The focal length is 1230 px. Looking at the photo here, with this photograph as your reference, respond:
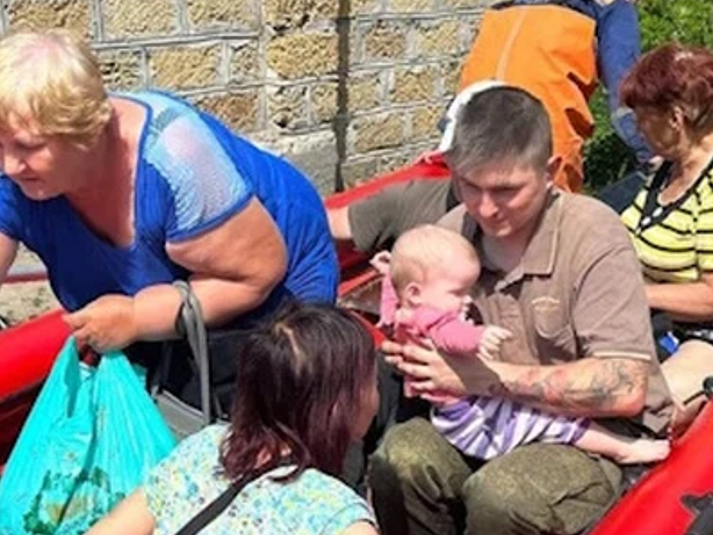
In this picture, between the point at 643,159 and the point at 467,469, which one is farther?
the point at 643,159

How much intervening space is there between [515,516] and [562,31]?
2.77m

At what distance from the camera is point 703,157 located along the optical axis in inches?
136

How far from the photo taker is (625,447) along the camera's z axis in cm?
273

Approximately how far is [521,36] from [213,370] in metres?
2.66

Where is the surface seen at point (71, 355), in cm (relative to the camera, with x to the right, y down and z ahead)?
(-61, 19, 267)

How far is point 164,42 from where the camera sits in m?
6.17

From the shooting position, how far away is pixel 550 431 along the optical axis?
9.03 feet

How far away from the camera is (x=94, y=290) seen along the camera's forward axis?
9.10 feet

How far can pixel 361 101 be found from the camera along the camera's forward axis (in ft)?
24.0

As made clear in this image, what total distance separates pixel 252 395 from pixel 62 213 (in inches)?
31.6

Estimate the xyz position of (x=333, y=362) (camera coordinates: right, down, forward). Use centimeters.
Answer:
(-4, 16, 203)

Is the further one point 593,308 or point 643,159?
point 643,159

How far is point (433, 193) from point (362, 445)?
1062 mm

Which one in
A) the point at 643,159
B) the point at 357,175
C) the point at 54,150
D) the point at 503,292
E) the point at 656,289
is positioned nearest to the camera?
the point at 54,150

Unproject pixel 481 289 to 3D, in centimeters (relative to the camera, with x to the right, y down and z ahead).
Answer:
(29, 5, 283)

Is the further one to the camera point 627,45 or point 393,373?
point 627,45

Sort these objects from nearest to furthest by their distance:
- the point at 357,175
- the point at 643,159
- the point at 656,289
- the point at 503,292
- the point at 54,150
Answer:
1. the point at 54,150
2. the point at 503,292
3. the point at 656,289
4. the point at 643,159
5. the point at 357,175

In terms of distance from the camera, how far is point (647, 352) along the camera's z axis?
268 cm

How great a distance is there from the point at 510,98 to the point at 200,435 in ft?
3.39

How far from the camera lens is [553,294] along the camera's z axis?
8.99 feet

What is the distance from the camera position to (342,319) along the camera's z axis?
209 cm

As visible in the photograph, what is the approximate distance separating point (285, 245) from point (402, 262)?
10.4 inches
